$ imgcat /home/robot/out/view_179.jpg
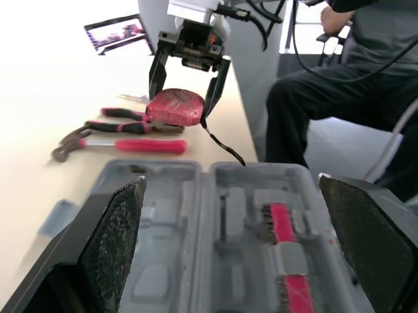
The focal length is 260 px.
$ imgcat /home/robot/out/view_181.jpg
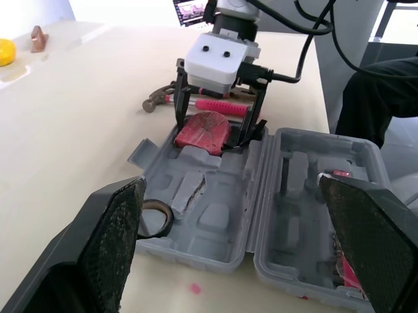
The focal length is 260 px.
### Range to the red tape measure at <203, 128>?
0.322 m

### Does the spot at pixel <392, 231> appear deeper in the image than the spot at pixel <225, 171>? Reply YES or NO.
NO

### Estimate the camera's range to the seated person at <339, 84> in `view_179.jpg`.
0.949 m

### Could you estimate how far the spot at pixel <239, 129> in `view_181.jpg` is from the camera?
0.328 m

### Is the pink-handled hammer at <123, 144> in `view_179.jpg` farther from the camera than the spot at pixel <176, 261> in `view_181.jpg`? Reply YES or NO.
YES

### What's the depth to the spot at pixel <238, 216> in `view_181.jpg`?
0.231 m

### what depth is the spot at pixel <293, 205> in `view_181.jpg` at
0.242 m

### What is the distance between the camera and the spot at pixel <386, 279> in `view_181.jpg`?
0.066 m

